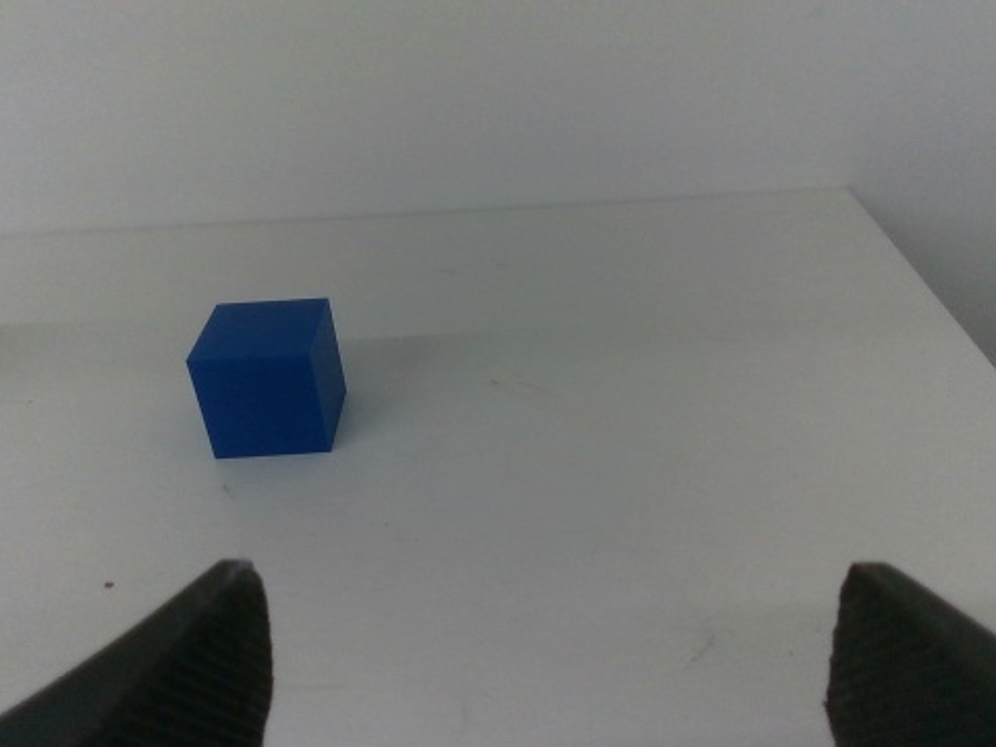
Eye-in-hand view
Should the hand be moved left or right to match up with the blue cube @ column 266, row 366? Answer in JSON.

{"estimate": "left"}

